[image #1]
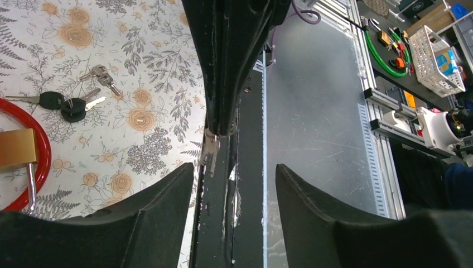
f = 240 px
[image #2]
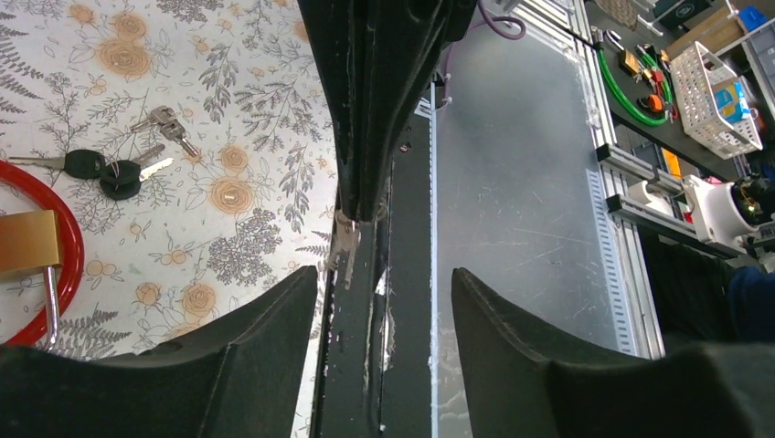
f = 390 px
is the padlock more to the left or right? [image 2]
Left
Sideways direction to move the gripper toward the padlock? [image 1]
Left
